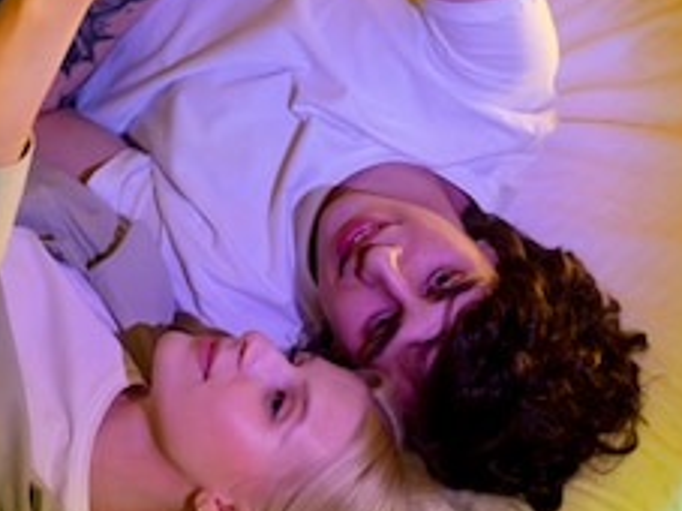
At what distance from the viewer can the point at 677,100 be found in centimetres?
148

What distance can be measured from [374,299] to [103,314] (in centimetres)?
21

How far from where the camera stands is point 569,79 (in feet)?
4.89

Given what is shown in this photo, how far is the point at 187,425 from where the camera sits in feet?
3.68

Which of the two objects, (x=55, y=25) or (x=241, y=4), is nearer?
(x=55, y=25)

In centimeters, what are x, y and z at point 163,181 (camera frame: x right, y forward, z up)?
(-14, 132, 6)

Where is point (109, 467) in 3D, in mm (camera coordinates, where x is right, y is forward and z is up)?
(-162, 1141, -148)

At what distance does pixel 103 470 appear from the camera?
1.14 meters

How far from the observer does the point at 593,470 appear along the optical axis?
49.8 inches

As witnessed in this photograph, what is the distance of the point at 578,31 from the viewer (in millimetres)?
1522

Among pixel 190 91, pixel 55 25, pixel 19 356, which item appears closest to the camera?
pixel 55 25

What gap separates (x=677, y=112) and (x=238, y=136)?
1.36ft

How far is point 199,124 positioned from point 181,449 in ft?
1.00

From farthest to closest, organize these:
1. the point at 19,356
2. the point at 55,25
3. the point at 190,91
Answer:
the point at 190,91, the point at 19,356, the point at 55,25

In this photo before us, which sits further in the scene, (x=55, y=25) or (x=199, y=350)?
(x=199, y=350)

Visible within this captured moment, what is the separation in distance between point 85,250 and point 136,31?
0.77 ft

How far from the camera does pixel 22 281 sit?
1166 mm

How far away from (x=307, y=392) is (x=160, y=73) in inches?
13.7

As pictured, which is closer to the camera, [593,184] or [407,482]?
[407,482]

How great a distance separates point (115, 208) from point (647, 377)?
0.44 meters

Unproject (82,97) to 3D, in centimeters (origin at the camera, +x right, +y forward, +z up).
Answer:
(-22, 140, 14)

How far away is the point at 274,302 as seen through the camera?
1297 mm

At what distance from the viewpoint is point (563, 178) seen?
4.70ft
